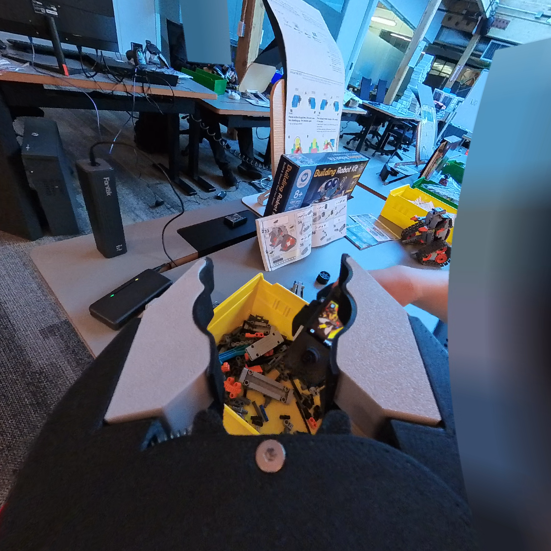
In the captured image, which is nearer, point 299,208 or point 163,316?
point 163,316

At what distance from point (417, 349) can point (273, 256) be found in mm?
547

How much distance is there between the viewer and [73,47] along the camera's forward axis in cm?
148.2

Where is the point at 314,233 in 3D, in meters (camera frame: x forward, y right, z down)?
(0.710, 0.113, -0.118)

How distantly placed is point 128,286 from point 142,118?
8.400 ft

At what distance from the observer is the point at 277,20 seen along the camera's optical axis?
20.78 inches

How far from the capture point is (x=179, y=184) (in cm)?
218.4

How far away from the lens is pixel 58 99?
46.58 inches

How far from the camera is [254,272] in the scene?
1.963 feet

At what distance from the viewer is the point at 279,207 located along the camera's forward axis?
0.61 meters

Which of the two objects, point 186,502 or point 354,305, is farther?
point 354,305

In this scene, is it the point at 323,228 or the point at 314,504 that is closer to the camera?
the point at 314,504

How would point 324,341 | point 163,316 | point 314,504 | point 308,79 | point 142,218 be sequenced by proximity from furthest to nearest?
point 142,218 → point 308,79 → point 324,341 → point 163,316 → point 314,504

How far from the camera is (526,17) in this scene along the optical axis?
4.95 m

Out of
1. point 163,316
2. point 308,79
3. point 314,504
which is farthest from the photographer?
point 308,79

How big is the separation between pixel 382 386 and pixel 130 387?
67mm

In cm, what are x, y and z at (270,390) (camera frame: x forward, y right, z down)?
(38.4, -0.7, 17.6)

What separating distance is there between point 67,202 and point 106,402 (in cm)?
174.1

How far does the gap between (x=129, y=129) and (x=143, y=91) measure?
1.86 meters

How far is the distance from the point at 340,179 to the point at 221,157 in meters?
1.97

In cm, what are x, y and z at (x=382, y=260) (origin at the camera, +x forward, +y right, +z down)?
(78.4, 33.7, -4.8)

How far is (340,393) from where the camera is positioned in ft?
0.23

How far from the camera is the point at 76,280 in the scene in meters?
0.46
